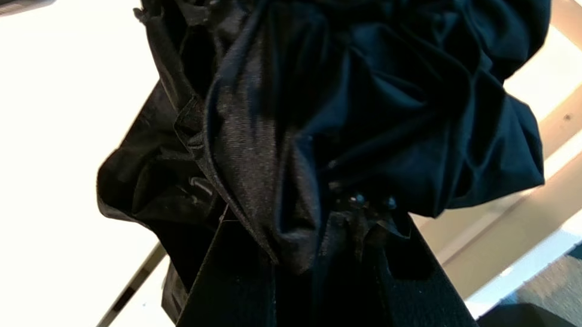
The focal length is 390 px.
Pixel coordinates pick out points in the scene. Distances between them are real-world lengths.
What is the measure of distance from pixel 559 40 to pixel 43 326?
539 mm

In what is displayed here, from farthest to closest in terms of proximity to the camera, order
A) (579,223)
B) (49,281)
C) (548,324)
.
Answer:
(548,324) → (49,281) → (579,223)

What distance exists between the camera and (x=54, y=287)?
34.9 cm

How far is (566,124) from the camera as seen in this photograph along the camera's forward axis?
0.316m

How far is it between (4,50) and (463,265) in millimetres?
402

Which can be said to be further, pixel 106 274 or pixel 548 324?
pixel 548 324

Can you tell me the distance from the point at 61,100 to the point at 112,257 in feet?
0.458

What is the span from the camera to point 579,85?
33.1 centimetres

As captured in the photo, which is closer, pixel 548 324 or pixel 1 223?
pixel 1 223

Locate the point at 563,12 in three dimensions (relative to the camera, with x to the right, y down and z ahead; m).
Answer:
(0.200, -0.111, 0.294)

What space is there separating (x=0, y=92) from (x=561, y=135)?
454 millimetres

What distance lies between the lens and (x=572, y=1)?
0.277m

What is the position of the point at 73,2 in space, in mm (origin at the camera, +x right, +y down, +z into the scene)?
(-160, -118, 275)

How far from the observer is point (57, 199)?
12.69 inches

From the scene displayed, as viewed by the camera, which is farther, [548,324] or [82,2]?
[548,324]

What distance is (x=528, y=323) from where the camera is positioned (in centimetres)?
58.3

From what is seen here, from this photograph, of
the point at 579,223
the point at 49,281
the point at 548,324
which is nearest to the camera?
the point at 579,223

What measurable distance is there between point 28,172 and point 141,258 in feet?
0.404

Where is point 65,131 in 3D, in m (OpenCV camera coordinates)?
(-0.184, -0.026, 0.304)

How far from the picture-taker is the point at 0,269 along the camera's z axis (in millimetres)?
356

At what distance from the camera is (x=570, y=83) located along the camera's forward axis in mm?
333

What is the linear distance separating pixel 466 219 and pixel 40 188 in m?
0.366

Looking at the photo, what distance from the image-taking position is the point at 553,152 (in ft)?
1.014
